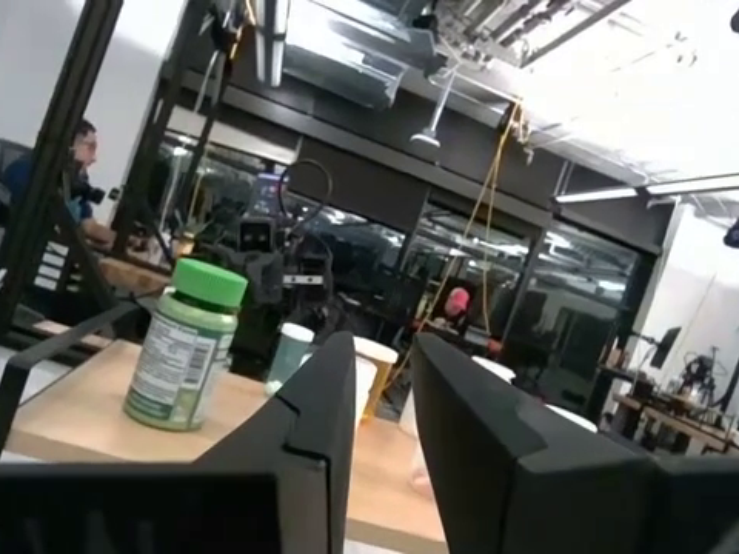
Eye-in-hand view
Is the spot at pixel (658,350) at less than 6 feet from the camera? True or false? false
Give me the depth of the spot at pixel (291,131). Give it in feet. 15.4
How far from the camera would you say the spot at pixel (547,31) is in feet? 10.7
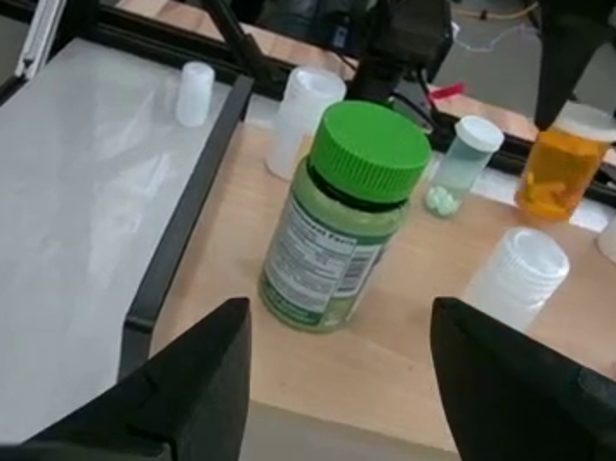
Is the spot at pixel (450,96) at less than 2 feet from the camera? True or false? false
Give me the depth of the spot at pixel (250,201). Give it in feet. 1.0
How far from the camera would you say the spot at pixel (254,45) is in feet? 2.2
